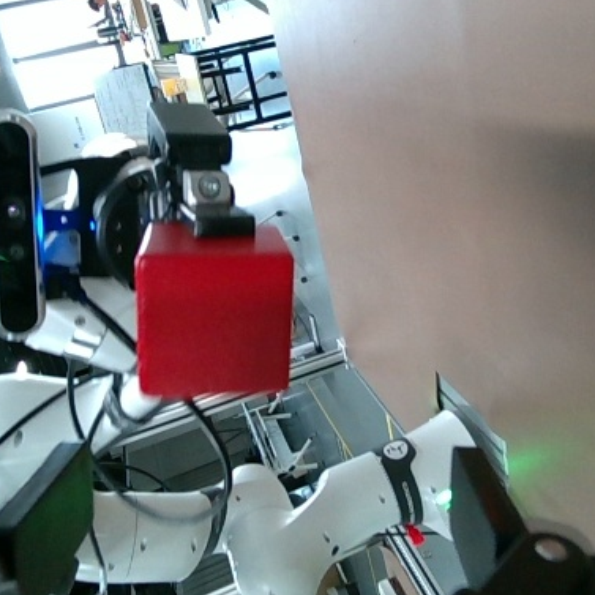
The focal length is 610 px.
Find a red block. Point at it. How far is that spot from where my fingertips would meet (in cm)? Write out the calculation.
Where the fingertips would meet: pixel (277, 459), depth ~ 16.4 cm
Red block: pixel (213, 297), depth ~ 24.2 cm
Ahead = object depth - fingertip depth = 24.2 - 16.4 = 7.8 cm
Right of the fingertips ~ -3.0 cm
Down from the fingertips ~ -3.6 cm
Total distance = sqrt(ahead**2 + right**2 + down**2) = sqrt(7.8**2 + (-3.0)**2 + (-3.6)**2) = 9.1 cm
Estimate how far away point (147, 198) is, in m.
0.339
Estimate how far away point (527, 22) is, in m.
0.526
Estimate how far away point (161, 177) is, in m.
0.302
